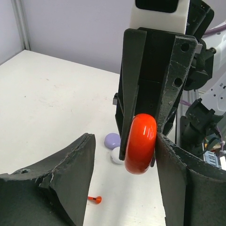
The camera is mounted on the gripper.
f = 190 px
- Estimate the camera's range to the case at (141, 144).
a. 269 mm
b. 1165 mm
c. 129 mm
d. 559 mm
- c
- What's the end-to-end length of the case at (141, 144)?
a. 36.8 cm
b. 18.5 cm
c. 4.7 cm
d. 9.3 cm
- c
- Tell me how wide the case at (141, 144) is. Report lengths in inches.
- 0.8 in
